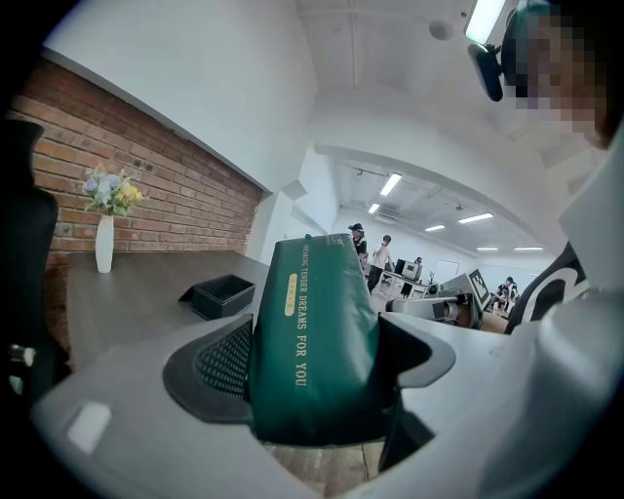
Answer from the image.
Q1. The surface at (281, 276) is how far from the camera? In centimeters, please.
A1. Approx. 11.8 centimeters.

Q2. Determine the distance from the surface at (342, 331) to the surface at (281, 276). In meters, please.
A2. Approx. 0.063 meters.

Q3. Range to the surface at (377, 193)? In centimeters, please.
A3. Approx. 406.2 centimeters.

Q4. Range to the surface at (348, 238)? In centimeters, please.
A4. Approx. 14.2 centimeters.

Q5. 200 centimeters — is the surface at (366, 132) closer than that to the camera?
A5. Yes.

